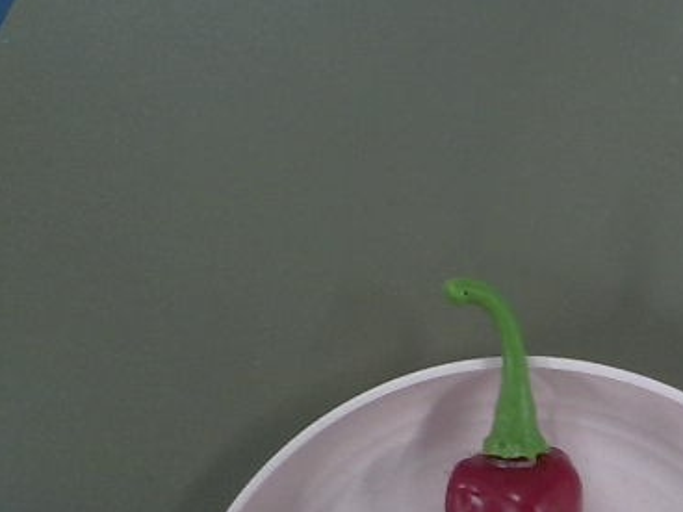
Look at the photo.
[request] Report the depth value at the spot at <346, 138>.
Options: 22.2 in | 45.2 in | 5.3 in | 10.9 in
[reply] 10.9 in
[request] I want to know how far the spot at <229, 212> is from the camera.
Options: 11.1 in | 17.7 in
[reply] 11.1 in
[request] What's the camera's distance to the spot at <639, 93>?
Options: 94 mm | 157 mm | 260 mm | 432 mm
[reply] 260 mm
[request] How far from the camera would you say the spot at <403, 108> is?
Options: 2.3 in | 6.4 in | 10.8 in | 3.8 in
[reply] 10.8 in
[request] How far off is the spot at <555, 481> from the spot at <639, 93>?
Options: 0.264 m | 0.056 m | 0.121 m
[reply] 0.121 m
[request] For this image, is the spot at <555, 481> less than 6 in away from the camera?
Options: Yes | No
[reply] No
